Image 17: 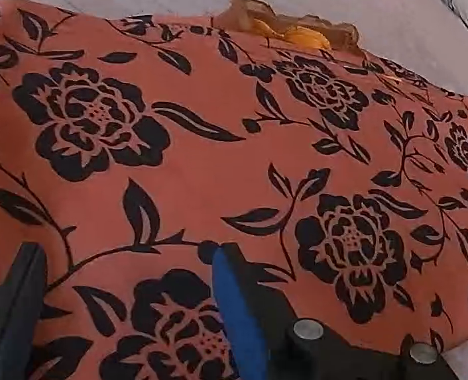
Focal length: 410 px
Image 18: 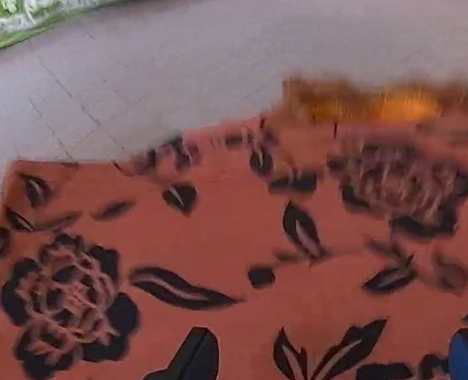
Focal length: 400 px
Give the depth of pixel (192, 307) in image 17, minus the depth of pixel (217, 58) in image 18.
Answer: -184mm
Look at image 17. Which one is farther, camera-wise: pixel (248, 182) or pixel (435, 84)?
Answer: pixel (435, 84)
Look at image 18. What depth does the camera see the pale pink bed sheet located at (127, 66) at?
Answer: 362mm
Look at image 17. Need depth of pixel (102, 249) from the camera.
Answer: 159mm
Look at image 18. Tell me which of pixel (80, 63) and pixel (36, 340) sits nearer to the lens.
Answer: pixel (36, 340)
